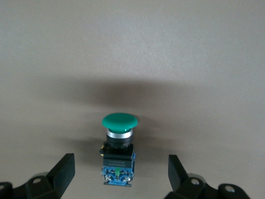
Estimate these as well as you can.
Where do I need to move, side to side and up and down, to be pointing at the button near 119,145?
Left by 0.004 meters, up by 0.009 meters.

How far ahead of the fingertips is the button near 119,145, measured along the gripper's pointing direction?
0.011 meters.

